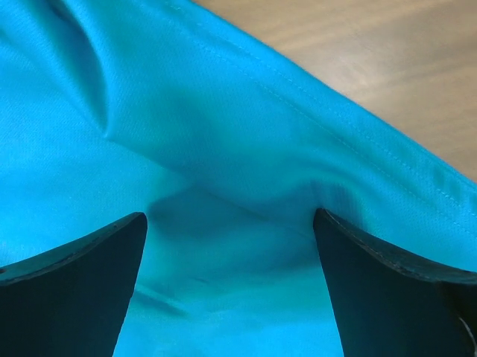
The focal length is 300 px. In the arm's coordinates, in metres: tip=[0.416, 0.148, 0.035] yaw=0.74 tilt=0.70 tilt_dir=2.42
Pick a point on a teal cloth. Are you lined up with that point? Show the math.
Teal cloth: pixel (144, 105)
Spot straight below the gripper: (230, 215)
Offset right in the picture ≈ -0.037 m
Offset up in the picture ≈ 0.056 m
Picture right, in the arm's axes = (cos(yaw), sin(yaw)) = (cos(0.74), sin(0.74)) = (0.738, 0.674)
Picture up, in the arm's axes = (-sin(yaw), cos(yaw)) = (-0.674, 0.738)
Move = offset right * picture right + offset up * picture up = -0.037 * (0.738, 0.674) + 0.056 * (-0.674, 0.738) = (-0.065, 0.016) m
Target = tip + move = (0.416, 0.148) + (-0.065, 0.016) = (0.351, 0.164) m
Distance to move = sqrt((-0.065)^2 + 0.016^2) = 0.067 m
Lined up (within 0.02 m)? 0.067 >= 0.02, so no
